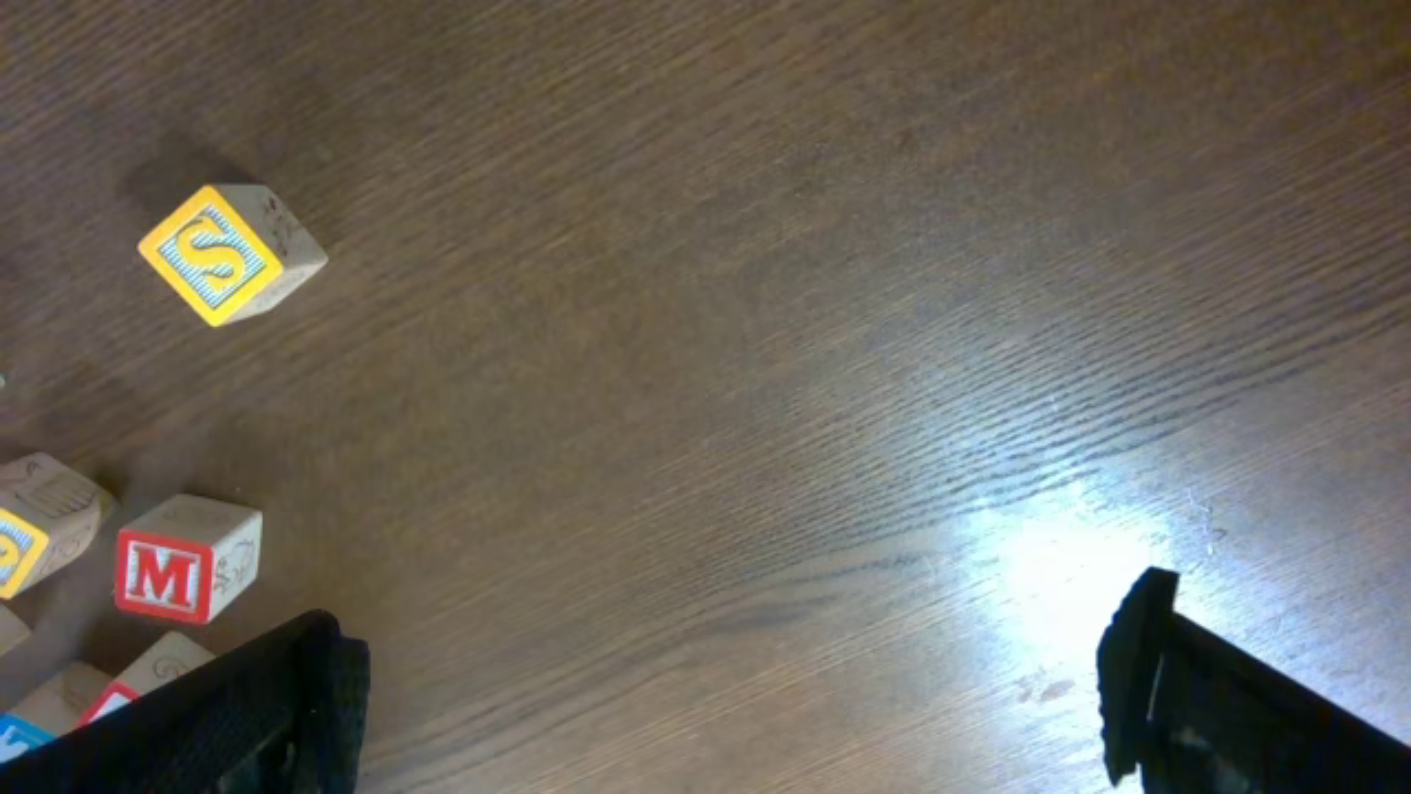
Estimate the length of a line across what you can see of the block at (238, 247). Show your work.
Actual size: about 4.0 cm
Endpoints: (182, 295), (286, 207)
Apparent size = sqrt((286 - 182)^2 + (295 - 207)^2) = 136 px
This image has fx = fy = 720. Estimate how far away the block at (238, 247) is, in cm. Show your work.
Distance from the camera = focal length * actual size / apparent size = 720 * 4.0 / 136 = 21.2 cm
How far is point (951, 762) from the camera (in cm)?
30.9
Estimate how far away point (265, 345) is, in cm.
24.4
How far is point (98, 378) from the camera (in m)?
0.244
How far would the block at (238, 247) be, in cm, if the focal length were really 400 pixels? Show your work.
Distance from the camera = focal length * actual size / apparent size = 400 * 4.0 / 136 = 11.8 cm
